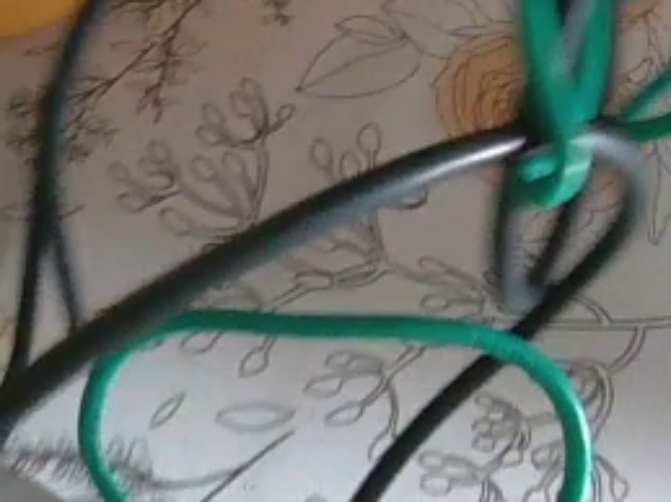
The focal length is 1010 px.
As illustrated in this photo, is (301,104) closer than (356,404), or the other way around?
(356,404)

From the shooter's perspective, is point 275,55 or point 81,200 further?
point 275,55

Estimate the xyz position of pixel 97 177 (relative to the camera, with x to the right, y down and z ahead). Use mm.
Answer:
(-39, -12, 162)

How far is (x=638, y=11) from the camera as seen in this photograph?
211 millimetres

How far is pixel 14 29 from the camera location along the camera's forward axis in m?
0.163

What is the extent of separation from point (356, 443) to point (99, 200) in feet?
0.184

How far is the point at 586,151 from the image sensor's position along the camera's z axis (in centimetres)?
8.7

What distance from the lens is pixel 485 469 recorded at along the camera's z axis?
15.4 centimetres

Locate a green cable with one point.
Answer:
(325, 327)

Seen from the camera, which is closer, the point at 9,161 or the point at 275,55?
the point at 9,161

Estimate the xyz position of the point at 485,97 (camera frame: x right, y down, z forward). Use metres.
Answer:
(0.027, -0.028, 0.191)

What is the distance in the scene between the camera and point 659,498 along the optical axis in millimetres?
159

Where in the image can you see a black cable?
(218, 262)

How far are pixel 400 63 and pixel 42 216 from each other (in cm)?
7.4

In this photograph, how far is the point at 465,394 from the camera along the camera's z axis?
0.157 metres

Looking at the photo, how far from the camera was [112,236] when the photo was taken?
158 millimetres

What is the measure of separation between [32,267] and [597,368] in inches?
3.59

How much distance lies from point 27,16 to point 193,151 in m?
0.034

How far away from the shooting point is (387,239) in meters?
0.170
